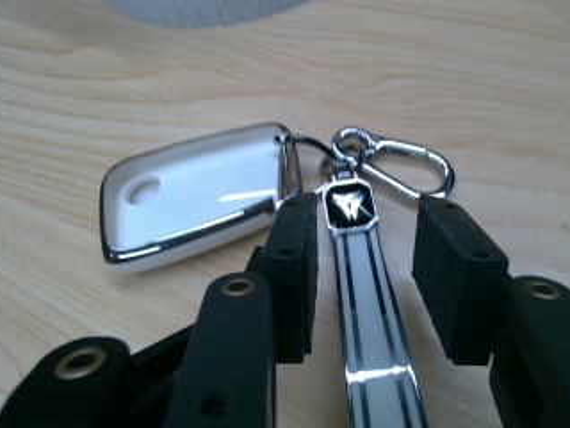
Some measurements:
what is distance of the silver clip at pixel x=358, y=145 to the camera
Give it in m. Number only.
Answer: 0.146
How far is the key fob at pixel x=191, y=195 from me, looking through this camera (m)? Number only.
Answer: 0.129
